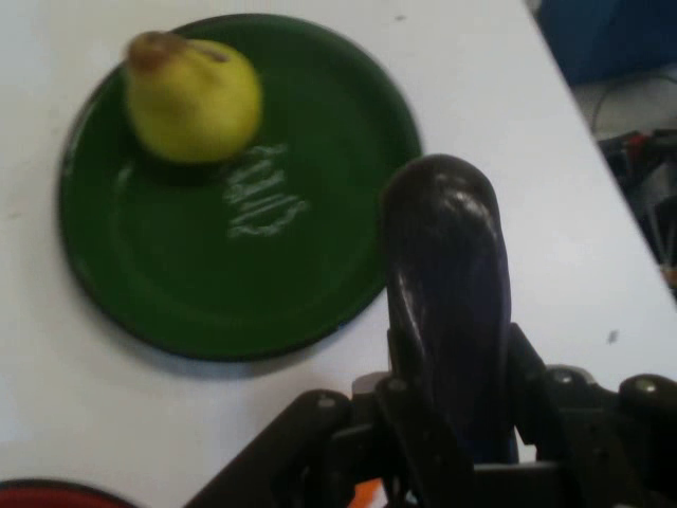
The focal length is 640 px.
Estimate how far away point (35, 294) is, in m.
0.391
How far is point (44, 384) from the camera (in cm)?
37.7
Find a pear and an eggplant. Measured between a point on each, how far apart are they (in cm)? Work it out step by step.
Pear: at (193, 97), depth ~ 36.4 cm
Eggplant: at (444, 287), depth ~ 16.1 cm
Gap in the image plane ~ 14.6 cm
Depth gap = 36.4 - 16.1 = 20.3 cm
Distance = sqrt(gap in the image plane**2 + depth gap**2) = sqrt(14.6**2 + 20.3**2) = 25.0 cm
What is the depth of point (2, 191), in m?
0.408
